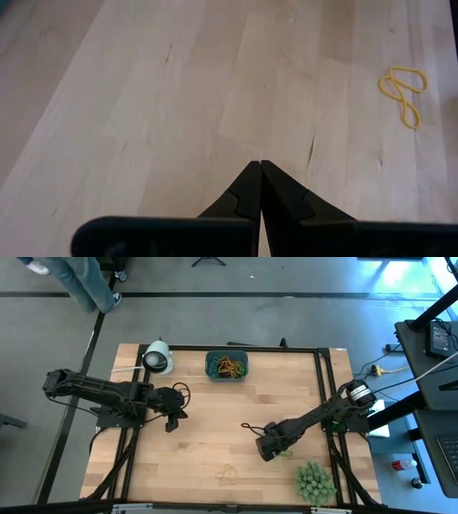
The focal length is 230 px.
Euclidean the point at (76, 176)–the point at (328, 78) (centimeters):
27.1
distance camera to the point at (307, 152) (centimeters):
23.7
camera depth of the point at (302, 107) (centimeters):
25.1
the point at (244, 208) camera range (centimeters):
6.3
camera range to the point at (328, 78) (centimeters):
27.3
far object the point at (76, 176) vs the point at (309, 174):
point at (309, 174)
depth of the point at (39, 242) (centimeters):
16.0
